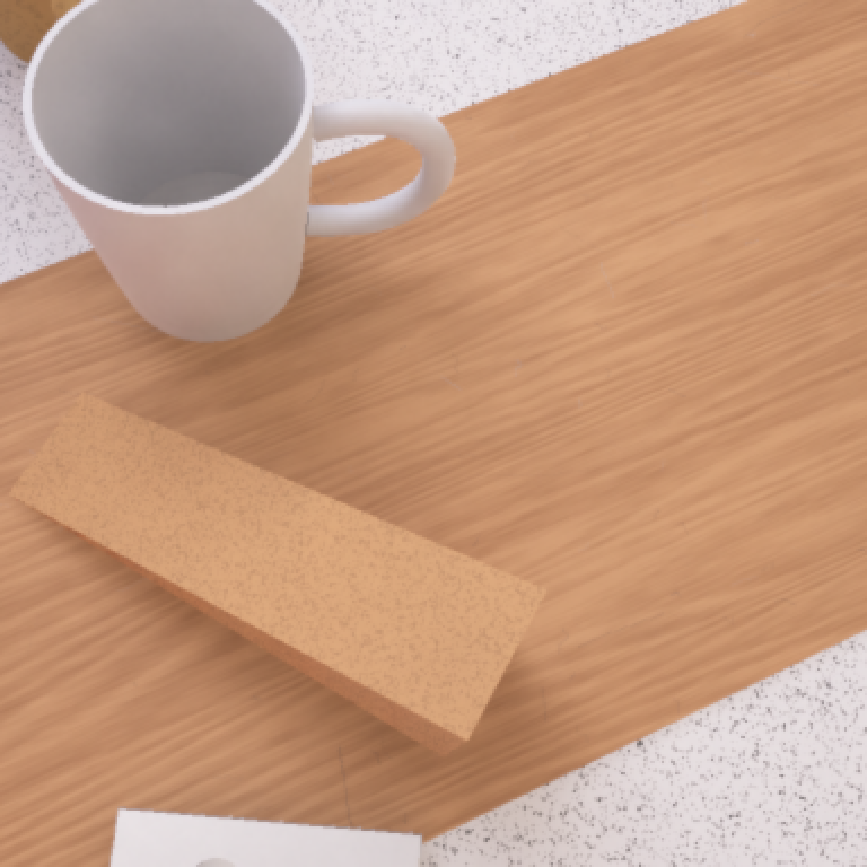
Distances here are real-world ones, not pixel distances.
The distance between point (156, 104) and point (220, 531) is 139 millimeters.
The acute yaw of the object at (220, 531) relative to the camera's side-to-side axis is 29 deg.
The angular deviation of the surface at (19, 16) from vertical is 6 deg.
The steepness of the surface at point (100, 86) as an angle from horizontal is 86 deg.
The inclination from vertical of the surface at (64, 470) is 67 deg.
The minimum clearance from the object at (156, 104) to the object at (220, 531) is 31 millimeters.
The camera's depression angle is 69 deg.
